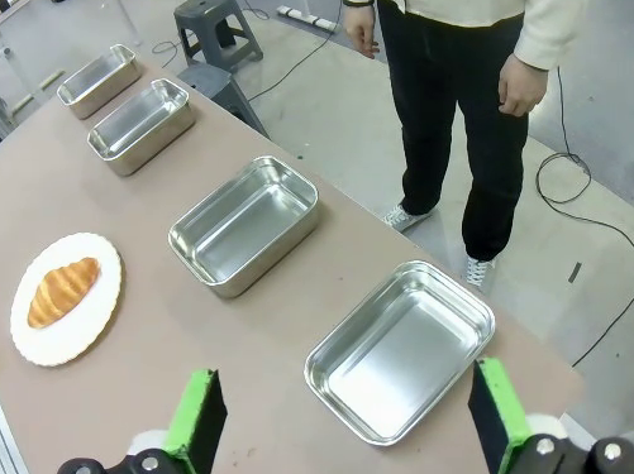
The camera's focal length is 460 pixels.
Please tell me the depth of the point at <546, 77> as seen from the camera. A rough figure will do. 730 mm
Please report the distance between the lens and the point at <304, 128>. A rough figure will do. 2049 mm
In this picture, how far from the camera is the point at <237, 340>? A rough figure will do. 540 mm
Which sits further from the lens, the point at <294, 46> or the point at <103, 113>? the point at <294, 46>
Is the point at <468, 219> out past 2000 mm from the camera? no
